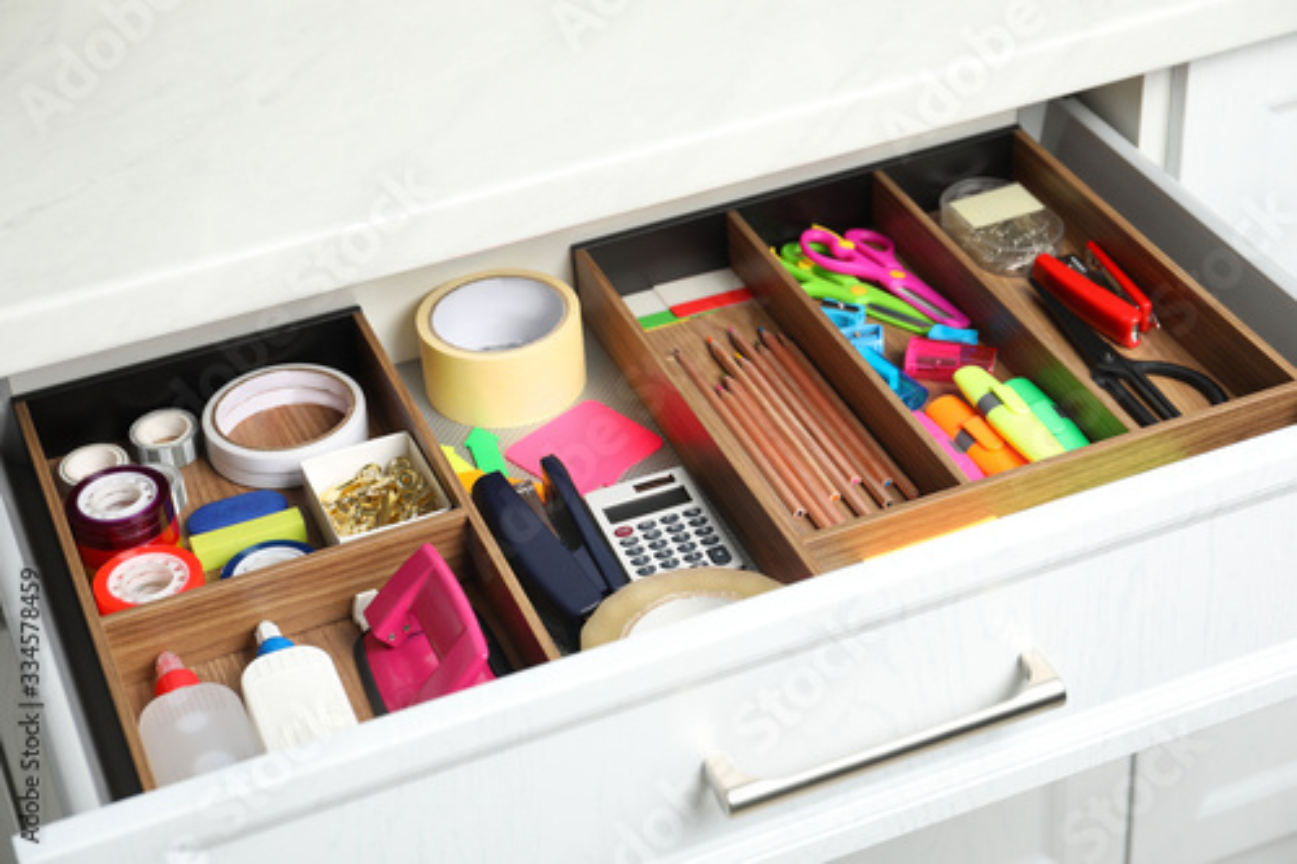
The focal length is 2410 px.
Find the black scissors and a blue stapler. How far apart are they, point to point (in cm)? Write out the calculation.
Black scissors: at (1127, 369), depth ~ 145.6 cm
Blue stapler: at (551, 548), depth ~ 135.7 cm
Offset in the image plane ~ 35.9 cm
Depth offset = 145.6 - 135.7 = 9.9 cm
Distance = sqrt(offset in the image plane**2 + depth offset**2) = sqrt(35.9**2 + 9.9**2) = 37.2 cm
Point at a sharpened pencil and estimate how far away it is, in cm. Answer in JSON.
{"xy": [839, 416], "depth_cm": 145.3}
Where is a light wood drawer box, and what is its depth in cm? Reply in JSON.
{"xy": [273, 587], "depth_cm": 133.4}
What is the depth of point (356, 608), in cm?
135.5
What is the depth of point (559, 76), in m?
1.407
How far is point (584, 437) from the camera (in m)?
1.478
